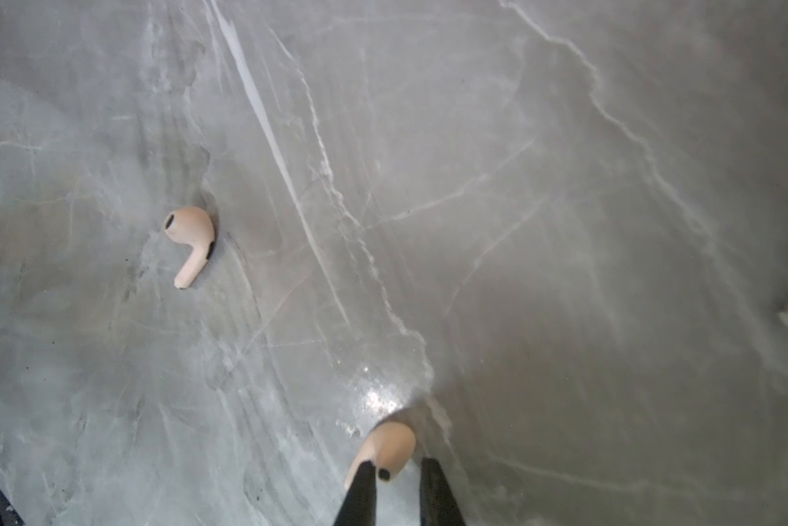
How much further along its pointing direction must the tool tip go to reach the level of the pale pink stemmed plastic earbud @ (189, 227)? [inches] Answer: 2.3 inches.
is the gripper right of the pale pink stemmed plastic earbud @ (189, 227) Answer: Yes.
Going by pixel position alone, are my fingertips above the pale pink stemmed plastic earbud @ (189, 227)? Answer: No.
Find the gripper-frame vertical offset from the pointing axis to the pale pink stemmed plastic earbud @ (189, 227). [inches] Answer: 2.1 inches up.
